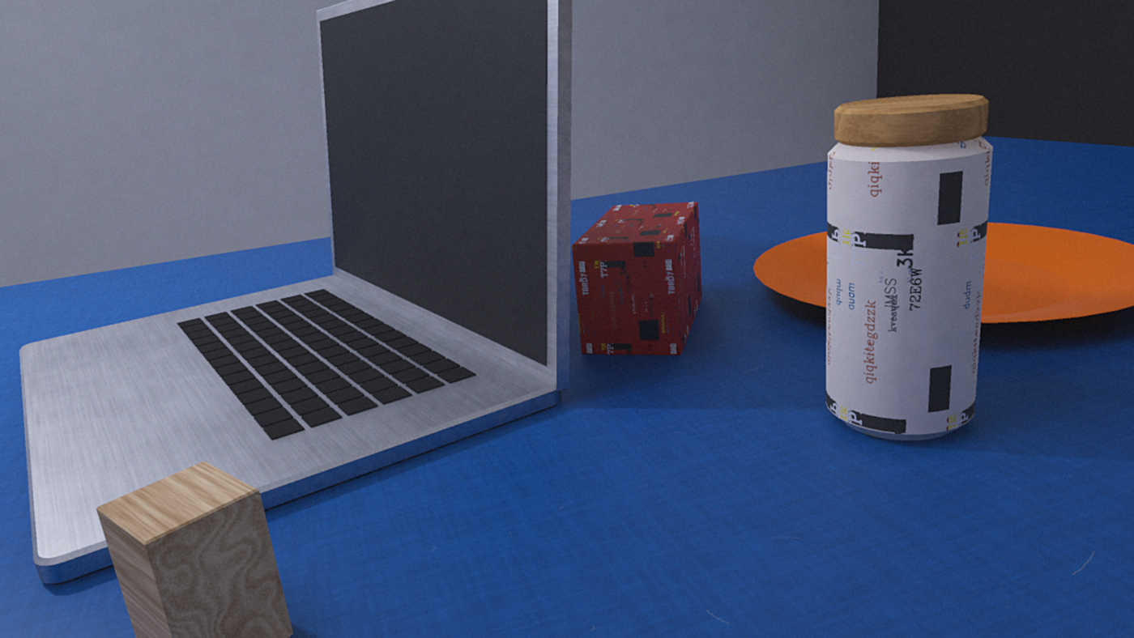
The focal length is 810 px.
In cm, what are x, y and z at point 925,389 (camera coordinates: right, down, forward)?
(15.1, 2.9, 34.1)

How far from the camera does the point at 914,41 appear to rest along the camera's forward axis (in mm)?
4035

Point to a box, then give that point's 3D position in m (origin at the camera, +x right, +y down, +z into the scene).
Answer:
(638, 279), at (0.041, -0.023, 0.469)

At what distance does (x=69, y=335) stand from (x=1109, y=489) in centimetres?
64.3

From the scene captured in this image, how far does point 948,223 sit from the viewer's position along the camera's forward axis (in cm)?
32.0

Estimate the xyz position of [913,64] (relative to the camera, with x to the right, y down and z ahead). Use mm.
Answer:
(1737, -1278, 4072)

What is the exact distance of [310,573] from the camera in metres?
0.302

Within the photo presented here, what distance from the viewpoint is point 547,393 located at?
41.8 cm

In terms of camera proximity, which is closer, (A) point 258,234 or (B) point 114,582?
(B) point 114,582

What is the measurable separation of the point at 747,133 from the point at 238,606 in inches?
155.34

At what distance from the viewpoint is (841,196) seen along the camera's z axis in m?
0.339

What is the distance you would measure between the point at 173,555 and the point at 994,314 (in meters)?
0.450

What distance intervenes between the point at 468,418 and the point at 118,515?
17.5cm

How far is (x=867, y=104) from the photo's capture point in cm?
34.1

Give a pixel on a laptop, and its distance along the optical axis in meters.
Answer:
(394,309), 0.583 meters

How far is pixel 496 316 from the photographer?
46.4 cm

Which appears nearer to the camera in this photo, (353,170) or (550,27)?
(550,27)

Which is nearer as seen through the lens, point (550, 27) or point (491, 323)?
point (550, 27)

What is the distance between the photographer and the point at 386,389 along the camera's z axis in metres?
0.438
